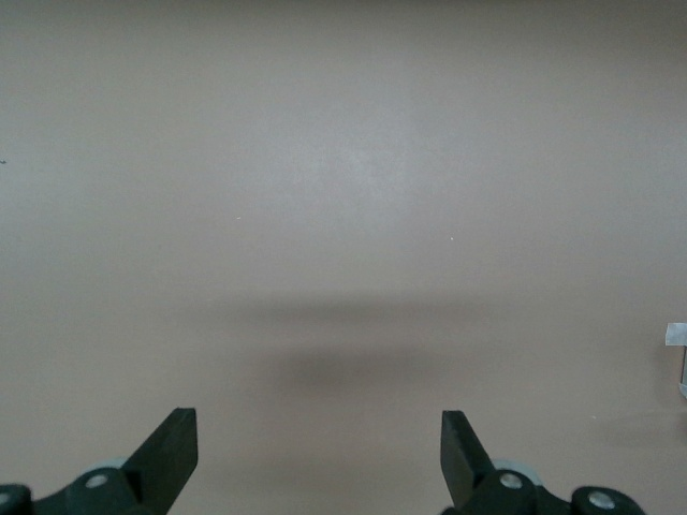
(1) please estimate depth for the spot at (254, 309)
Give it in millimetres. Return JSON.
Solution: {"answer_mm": 544}
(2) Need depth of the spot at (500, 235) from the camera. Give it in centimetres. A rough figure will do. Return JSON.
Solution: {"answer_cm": 53}
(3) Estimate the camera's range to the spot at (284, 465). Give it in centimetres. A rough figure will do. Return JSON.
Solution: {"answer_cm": 57}
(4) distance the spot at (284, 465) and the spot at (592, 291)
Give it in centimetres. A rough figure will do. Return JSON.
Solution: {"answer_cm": 47}
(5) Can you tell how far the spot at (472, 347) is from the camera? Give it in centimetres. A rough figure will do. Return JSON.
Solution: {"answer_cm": 54}
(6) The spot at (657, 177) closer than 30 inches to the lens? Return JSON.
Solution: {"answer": true}
